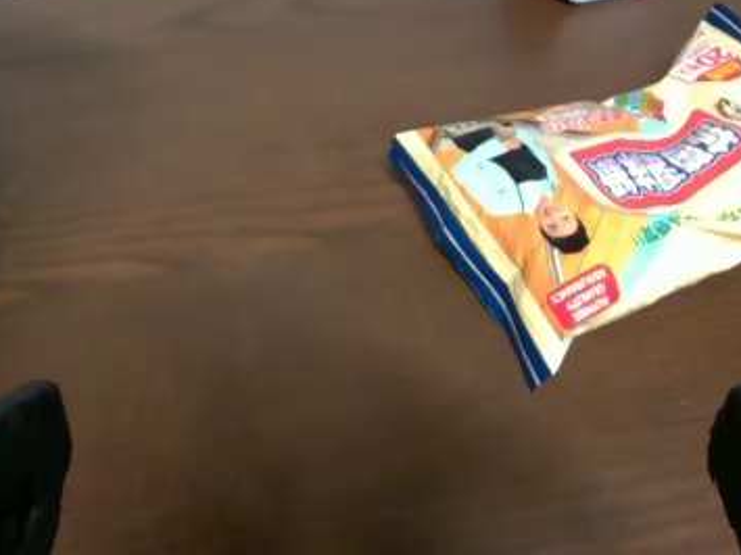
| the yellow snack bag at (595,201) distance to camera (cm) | 29.6 |
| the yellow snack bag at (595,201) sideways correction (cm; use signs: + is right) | 9.3 |
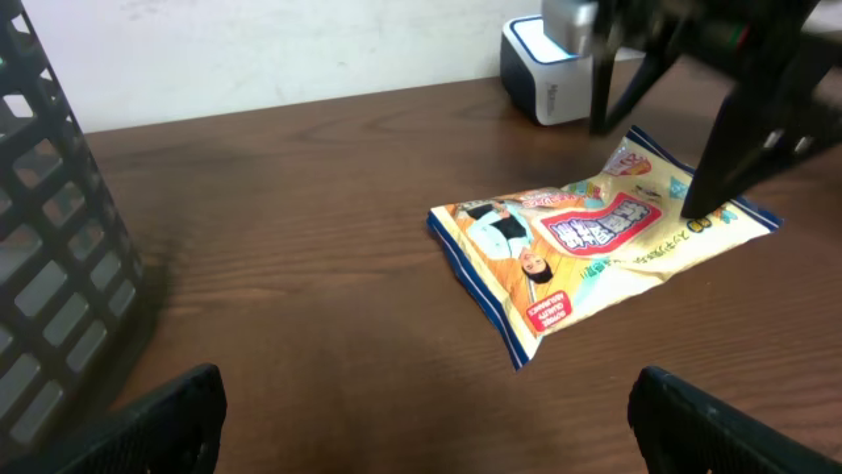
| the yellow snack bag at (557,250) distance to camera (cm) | 29.9 |
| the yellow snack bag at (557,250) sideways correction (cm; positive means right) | 9.4 |
